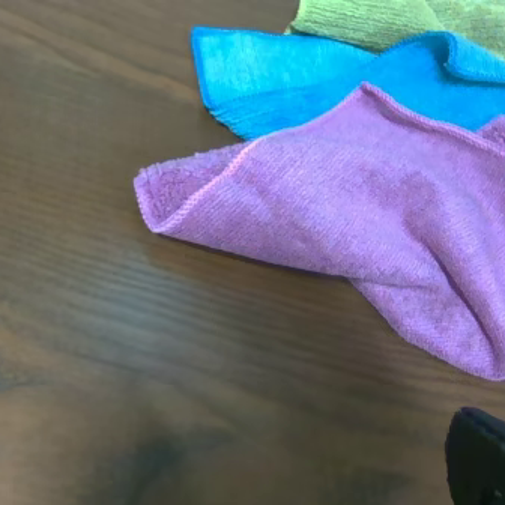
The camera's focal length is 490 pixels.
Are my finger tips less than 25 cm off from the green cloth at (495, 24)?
No

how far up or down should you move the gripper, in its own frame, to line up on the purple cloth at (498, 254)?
The TCP, moving up or down in the gripper's frame to center on the purple cloth at (498, 254), needs to go 2.1 cm down.

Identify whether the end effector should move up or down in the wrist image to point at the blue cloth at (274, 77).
Head up to aim at the blue cloth at (274, 77).

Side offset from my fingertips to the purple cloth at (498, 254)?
Roughly 14.2 cm right for the purple cloth at (498, 254).

